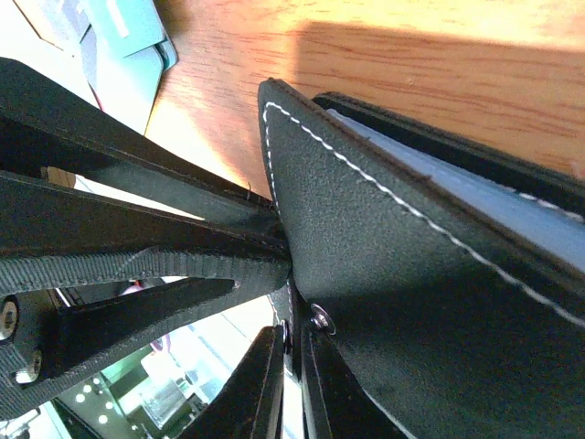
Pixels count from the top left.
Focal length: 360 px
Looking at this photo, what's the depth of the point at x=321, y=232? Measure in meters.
0.070
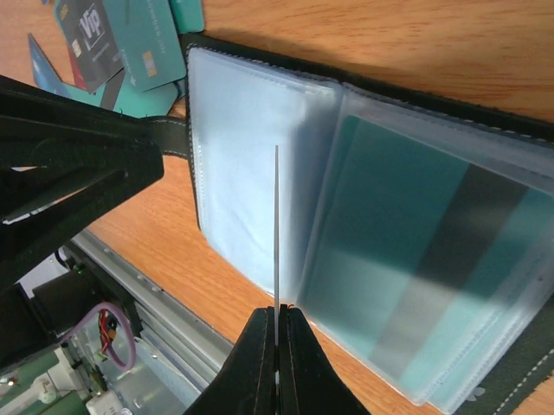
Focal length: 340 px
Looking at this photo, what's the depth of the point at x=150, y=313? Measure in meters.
0.347
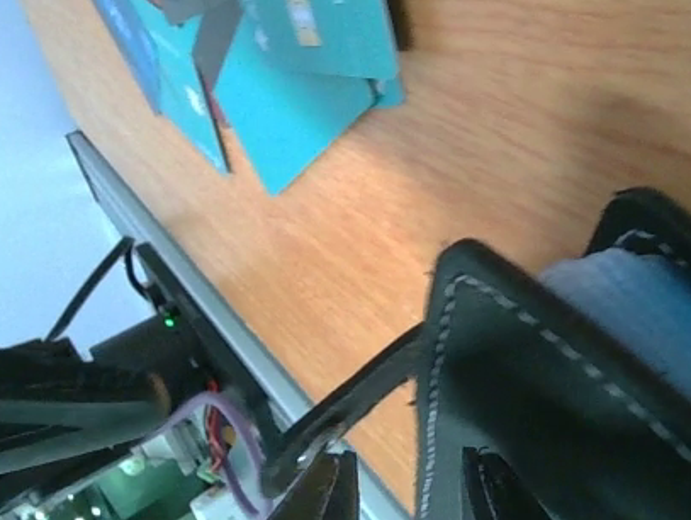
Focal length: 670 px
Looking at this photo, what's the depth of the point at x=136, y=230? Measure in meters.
0.531
